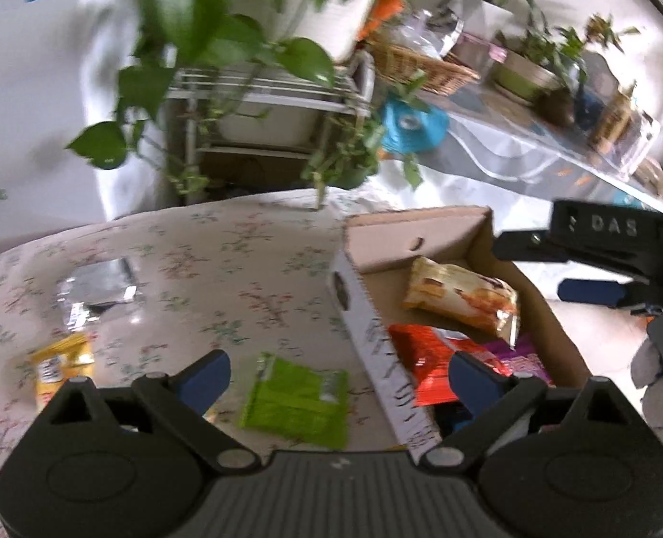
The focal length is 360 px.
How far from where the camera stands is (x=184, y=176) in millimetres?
356

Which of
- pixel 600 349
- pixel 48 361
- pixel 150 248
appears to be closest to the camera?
pixel 48 361

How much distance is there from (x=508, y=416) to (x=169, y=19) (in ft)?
0.95

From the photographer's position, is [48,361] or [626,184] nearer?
[48,361]

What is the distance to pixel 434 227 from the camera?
360mm

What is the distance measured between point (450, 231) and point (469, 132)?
0.20m

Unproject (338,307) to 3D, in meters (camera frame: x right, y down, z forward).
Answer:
(0.007, 0.037, 0.342)

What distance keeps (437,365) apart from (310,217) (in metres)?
0.27

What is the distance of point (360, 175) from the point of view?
437 mm

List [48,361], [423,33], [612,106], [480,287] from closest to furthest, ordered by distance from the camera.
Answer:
[48,361] → [480,287] → [423,33] → [612,106]

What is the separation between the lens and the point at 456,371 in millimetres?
119

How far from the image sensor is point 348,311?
32.0 centimetres

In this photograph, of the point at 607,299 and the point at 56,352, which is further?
the point at 56,352

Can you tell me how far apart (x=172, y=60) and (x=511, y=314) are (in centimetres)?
44.3

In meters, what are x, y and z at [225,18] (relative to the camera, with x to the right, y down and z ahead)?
(-0.079, -0.182, 0.204)

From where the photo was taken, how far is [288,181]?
80.5 centimetres

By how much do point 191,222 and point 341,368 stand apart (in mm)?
245

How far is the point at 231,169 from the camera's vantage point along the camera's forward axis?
82.7cm

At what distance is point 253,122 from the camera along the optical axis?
0.59 m

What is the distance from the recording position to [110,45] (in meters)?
0.26

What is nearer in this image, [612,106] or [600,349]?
[612,106]

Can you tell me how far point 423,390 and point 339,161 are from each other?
285 millimetres

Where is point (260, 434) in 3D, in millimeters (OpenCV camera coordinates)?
(-55, 127, 249)
